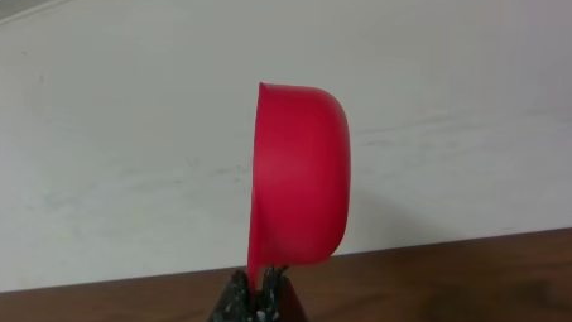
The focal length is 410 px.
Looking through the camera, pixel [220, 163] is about 17.5 inches away.
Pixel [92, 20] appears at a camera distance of 14.8 inches.
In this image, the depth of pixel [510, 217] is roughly 17.9 inches.
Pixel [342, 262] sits 19.2 inches from the camera.
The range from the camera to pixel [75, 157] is 17.9 inches.
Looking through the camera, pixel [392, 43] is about 14.7 inches away.
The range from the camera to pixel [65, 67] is 15.8 inches.
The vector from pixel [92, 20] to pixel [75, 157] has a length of 6.4 inches.
